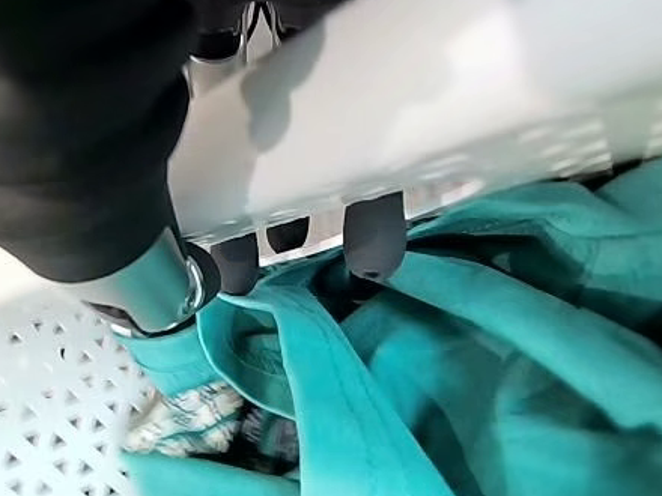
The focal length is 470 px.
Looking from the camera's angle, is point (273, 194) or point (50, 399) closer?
point (273, 194)

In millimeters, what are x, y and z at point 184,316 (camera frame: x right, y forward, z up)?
(-32, 99, -15)

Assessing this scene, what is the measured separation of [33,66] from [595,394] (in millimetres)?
136

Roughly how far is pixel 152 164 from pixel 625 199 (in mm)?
136

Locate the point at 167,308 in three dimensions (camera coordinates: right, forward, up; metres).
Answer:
(-0.032, 0.091, -0.012)

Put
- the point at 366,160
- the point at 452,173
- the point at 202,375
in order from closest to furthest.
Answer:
1. the point at 366,160
2. the point at 452,173
3. the point at 202,375

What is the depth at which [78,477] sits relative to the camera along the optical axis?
0.169 m

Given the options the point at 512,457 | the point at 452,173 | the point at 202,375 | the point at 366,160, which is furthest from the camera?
the point at 202,375

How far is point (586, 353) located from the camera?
0.427ft

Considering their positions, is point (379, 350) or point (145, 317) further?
point (379, 350)

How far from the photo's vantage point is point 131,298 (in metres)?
0.081

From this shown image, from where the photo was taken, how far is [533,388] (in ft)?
0.436

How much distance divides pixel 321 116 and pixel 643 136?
66 mm

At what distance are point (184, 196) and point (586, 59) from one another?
67 mm

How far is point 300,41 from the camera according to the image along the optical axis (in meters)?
0.073

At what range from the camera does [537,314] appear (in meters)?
0.138

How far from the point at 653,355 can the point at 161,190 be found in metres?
0.125

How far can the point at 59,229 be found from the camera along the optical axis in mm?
60

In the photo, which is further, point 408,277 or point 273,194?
point 408,277

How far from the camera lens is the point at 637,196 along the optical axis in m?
0.148

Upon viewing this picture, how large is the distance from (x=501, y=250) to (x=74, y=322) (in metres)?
0.157

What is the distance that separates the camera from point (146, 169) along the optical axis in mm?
61

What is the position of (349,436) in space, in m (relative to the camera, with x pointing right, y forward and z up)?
(0.004, 0.104, -0.041)
